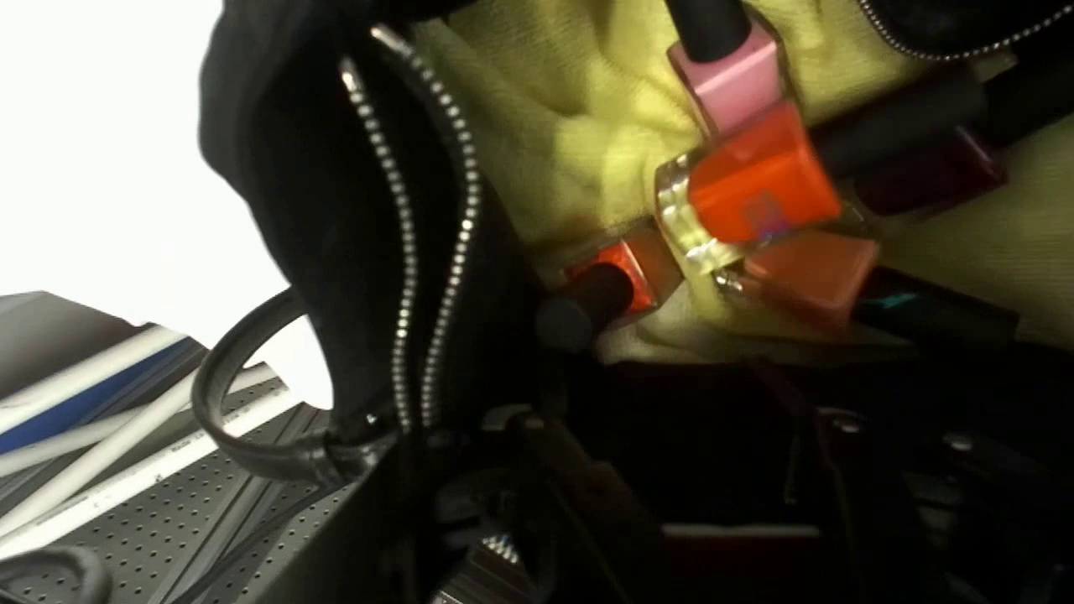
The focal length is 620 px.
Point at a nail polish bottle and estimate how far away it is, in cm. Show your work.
Location: (725, 51)
Opposite edges: (675, 69), (779, 59)
Apparent span = √((779 - 675)² + (69 - 59)²) = 104 px
Real span ≈ 2.7 cm
Distance = focal length · real span / apparent span = 620 · 2.7 / 104 = 16.1 cm
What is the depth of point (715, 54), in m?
0.161
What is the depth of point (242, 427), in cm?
78.7
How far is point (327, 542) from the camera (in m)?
0.092
